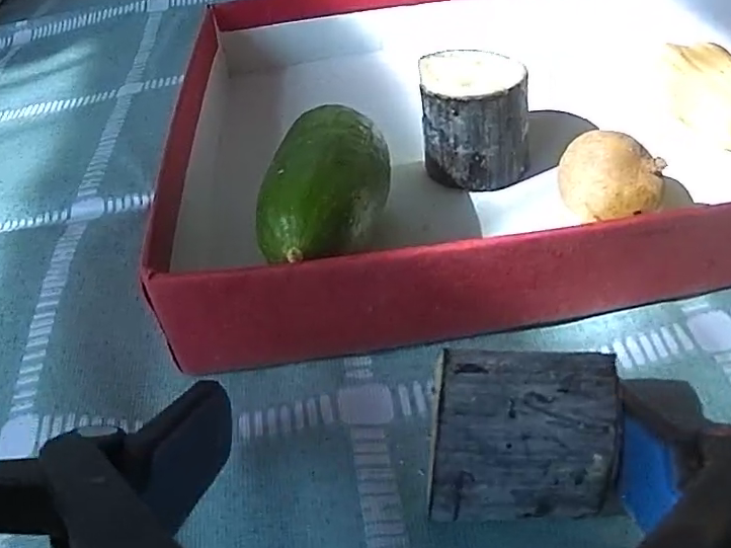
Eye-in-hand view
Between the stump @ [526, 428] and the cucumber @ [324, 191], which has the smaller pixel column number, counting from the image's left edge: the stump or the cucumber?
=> The cucumber
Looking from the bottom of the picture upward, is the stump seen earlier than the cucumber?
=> Yes
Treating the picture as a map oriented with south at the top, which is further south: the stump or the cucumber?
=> The cucumber
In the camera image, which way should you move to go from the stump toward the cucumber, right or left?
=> Left
